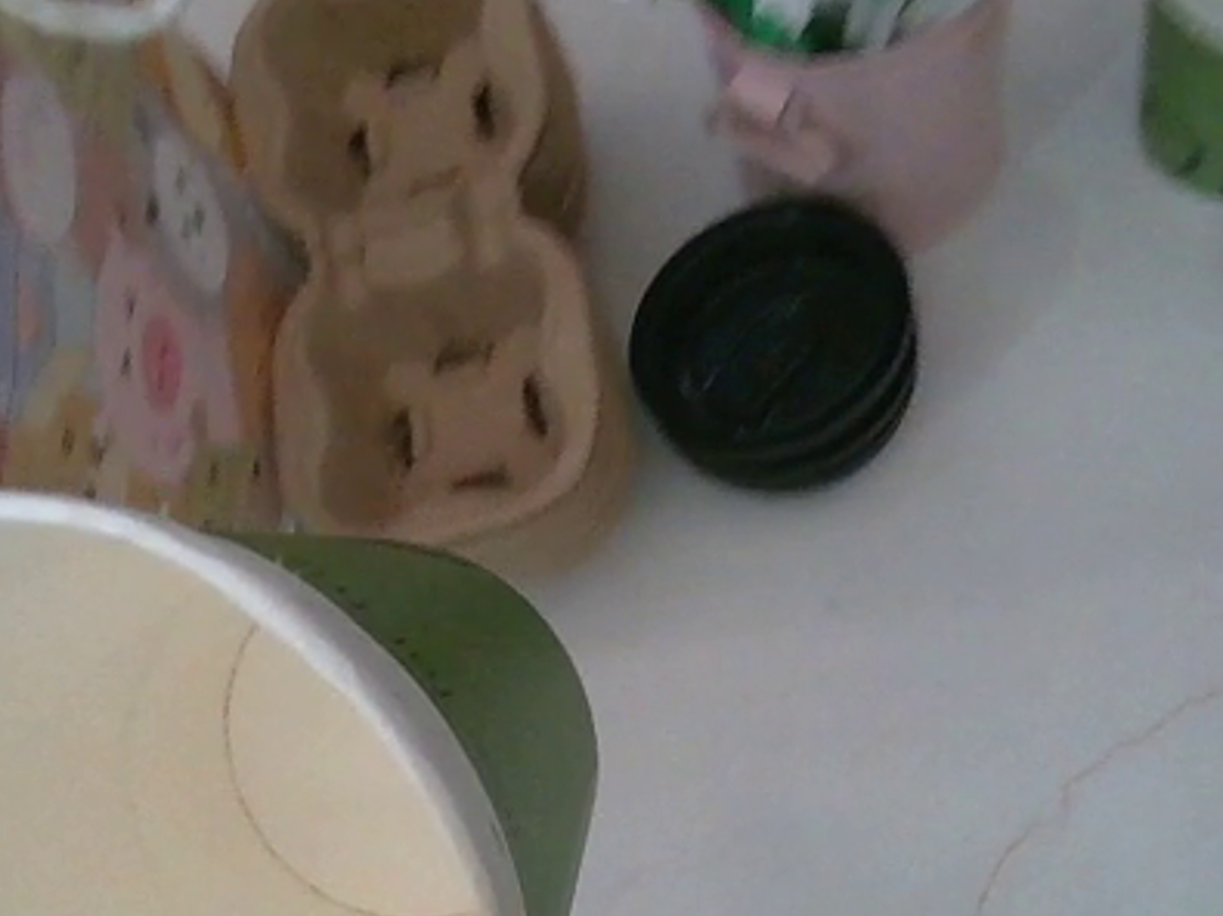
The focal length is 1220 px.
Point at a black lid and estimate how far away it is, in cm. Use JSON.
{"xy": [775, 329], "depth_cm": 40.5}
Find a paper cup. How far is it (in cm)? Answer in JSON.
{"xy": [4, 809], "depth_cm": 14.4}
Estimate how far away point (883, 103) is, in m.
0.35
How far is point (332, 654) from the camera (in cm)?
8.2
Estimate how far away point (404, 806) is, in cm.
17.2
